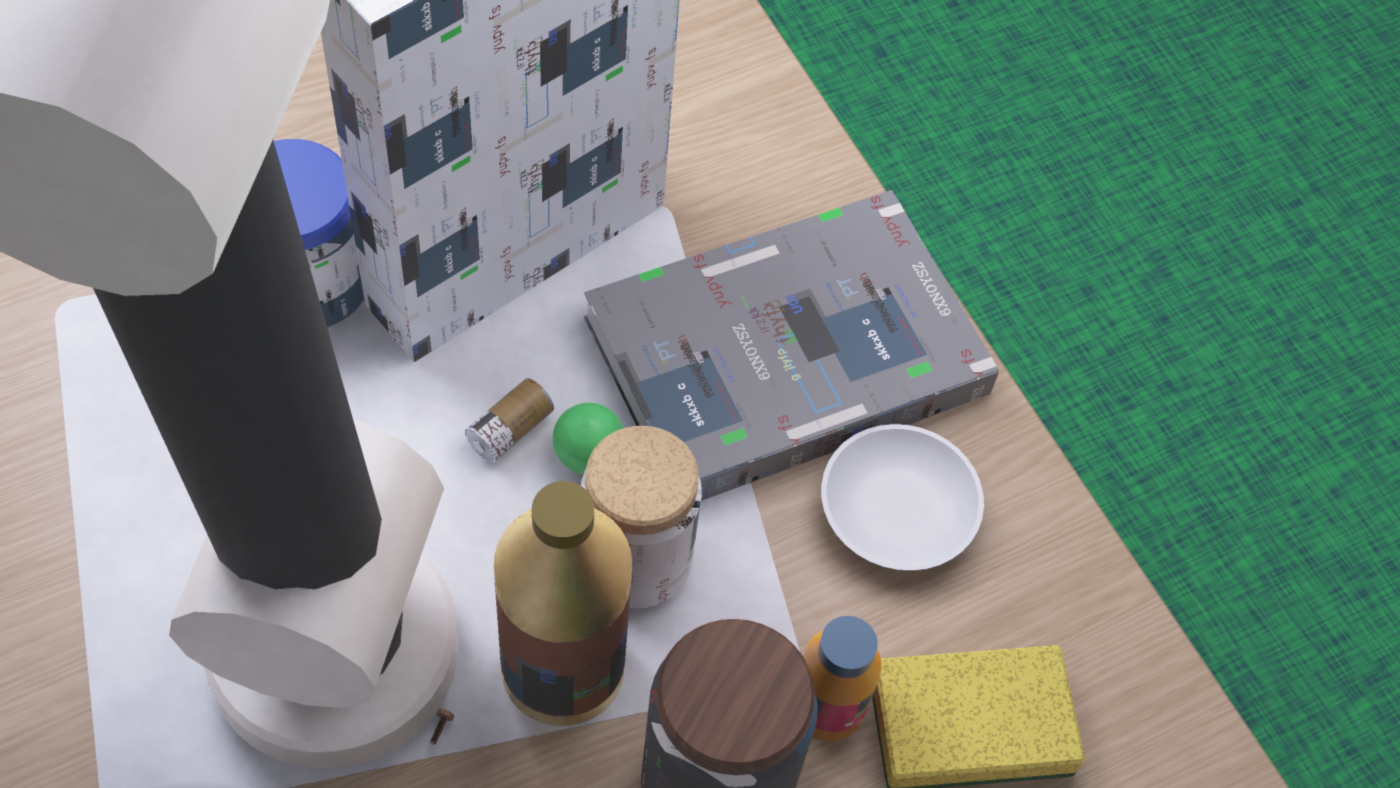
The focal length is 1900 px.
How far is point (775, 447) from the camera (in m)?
1.12
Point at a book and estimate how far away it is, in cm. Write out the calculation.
Location: (790, 342)
Edges: (625, 403), (947, 284)
Apparent size = √((947 - 625)² + (403 - 284)²) = 343 px
True size ≈ 21.6 cm
Depth = focal length · true size / apparent size = 1900 · 21.6 / 343 = 119.7 cm
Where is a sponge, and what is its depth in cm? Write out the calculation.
Location: (976, 718)
Edges: (877, 725), (1074, 710)
Apparent size = √((1074 - 877)² + (725 - 710)²) = 198 px
True size ≈ 11.1 cm
Depth = focal length · true size / apparent size = 1900 · 11.1 / 198 = 106.5 cm
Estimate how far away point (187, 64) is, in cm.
59.7
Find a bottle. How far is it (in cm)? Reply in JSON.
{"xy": [843, 675], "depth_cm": 99.7}
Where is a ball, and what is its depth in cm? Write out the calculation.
Location: (582, 433)
Edges: (559, 459), (604, 406)
Apparent size = √((604 - 559)² + (459 - 406)²) = 70 px
True size ≈ 4.1 cm
Depth = focal length · true size / apparent size = 1900 · 4.1 / 70 = 111.3 cm
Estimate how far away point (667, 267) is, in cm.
118.4
